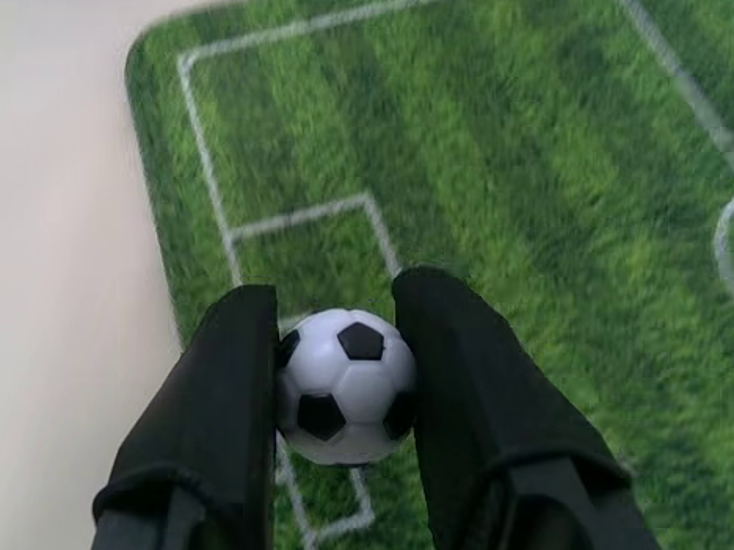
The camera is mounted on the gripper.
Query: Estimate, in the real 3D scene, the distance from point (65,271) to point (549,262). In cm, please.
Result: about 10.4 cm
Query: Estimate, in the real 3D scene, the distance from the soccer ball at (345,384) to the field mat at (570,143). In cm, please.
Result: about 9.1 cm
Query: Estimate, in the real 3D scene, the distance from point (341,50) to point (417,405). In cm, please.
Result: about 10.2 cm
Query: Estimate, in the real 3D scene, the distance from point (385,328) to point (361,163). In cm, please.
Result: about 6.4 cm
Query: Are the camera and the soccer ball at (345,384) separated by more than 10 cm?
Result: no
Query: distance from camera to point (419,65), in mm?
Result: about 152 mm
